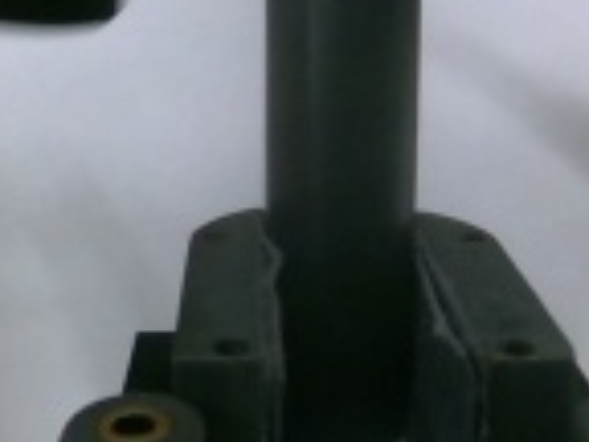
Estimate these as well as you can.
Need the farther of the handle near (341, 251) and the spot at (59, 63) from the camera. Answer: spot at (59, 63)
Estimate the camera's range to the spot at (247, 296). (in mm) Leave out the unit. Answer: 73
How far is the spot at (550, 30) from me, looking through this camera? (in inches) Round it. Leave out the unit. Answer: 13
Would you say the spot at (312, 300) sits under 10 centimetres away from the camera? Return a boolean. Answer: true
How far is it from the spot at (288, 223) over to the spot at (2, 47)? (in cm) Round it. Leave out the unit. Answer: 32
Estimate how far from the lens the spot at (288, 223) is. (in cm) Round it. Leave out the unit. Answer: 8
